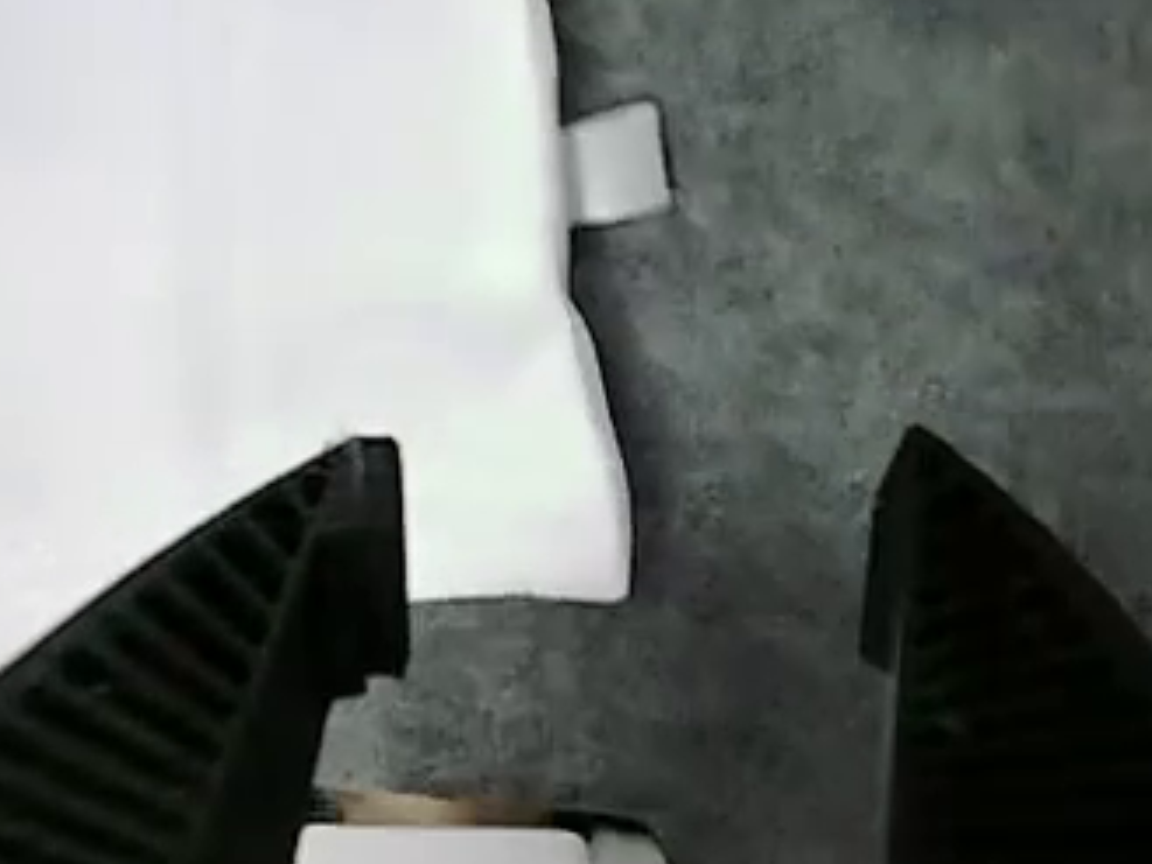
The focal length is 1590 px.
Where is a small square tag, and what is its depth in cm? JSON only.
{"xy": [618, 155], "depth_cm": 20.9}
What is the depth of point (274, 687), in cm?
10.5
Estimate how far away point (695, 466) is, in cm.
22.3
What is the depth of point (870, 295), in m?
0.214
